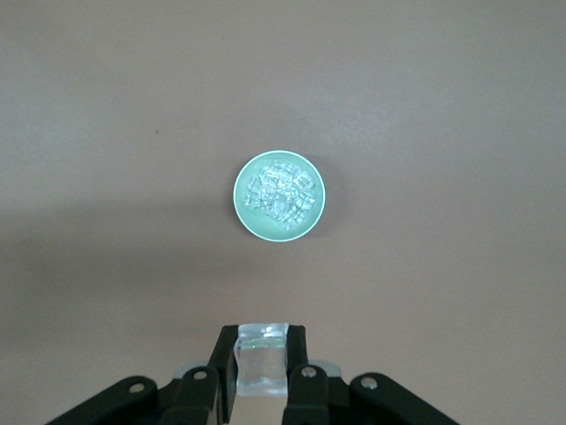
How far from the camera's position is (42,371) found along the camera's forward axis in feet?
2.06

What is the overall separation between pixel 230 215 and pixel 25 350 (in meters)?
0.44

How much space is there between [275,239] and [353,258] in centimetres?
14.4

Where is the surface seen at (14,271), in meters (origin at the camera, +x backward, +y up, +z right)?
(-0.598, -0.101, -0.458)

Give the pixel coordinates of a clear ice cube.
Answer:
[263, 368]

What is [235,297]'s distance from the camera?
23.60 inches

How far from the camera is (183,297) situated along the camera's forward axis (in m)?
0.60

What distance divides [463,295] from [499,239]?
0.11 m

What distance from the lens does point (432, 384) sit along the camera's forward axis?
62.1cm

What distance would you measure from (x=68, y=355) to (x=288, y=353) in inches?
25.65

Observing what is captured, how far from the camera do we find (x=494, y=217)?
1.875ft

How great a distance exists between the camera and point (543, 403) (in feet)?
2.04

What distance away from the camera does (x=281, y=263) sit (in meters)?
0.59

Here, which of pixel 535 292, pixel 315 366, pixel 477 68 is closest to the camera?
pixel 315 366

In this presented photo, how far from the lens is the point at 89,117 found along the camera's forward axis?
556mm

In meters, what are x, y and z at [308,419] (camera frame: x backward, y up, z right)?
(-0.087, -0.052, 0.006)

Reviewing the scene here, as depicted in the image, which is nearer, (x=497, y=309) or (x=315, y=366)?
(x=315, y=366)
